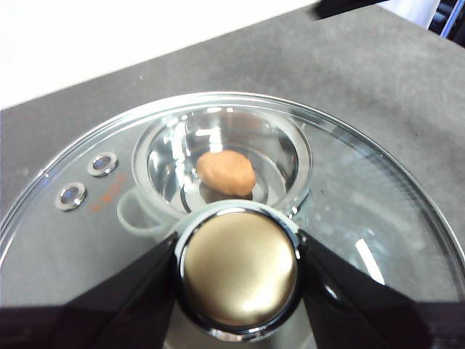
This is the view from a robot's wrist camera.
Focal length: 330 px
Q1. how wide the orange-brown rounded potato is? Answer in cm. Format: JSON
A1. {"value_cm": 8}

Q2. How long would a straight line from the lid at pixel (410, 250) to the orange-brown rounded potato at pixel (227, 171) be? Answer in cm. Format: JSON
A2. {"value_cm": 30}

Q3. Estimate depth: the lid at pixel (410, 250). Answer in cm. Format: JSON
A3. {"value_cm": 50}

